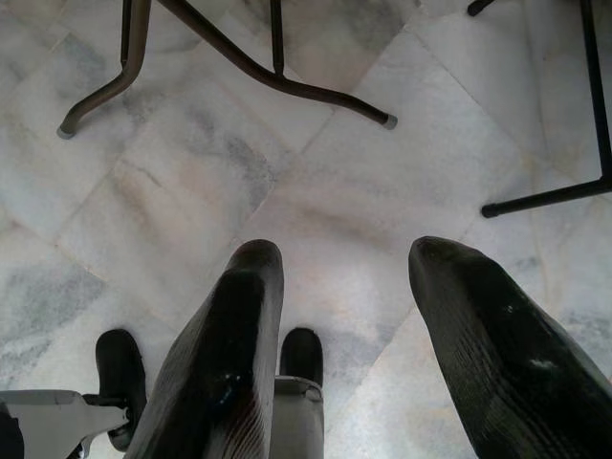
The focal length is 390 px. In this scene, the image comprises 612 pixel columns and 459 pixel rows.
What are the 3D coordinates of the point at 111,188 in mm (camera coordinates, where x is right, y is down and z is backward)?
(-364, -72, -722)

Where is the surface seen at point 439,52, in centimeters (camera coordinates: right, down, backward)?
(26.5, -35.0, -76.9)

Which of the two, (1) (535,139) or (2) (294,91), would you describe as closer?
(2) (294,91)

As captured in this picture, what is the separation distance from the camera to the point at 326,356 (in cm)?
65.2

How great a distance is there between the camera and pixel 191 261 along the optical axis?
68.7 centimetres

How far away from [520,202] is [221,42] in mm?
531

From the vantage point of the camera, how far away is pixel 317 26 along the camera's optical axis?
0.783 meters

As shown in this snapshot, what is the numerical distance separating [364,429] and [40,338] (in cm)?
57.4

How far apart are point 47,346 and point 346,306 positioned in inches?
20.52

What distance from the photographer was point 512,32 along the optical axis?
793 mm

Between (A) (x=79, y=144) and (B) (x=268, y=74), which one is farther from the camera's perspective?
(A) (x=79, y=144)

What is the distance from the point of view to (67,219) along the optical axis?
0.714 m

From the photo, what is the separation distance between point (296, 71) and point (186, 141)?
0.828ft

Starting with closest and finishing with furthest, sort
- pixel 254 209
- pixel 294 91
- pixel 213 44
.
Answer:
1. pixel 213 44
2. pixel 294 91
3. pixel 254 209

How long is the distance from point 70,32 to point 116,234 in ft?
1.506

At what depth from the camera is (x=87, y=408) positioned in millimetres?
474

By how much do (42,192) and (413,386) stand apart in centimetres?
75.6

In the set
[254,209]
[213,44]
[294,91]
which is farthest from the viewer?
[254,209]

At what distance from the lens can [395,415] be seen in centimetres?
63.4

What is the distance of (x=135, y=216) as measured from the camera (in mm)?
709

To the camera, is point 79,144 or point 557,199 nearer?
point 557,199

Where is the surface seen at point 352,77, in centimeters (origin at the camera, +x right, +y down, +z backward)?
(9.0, -29.3, -75.7)

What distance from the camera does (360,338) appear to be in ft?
2.152
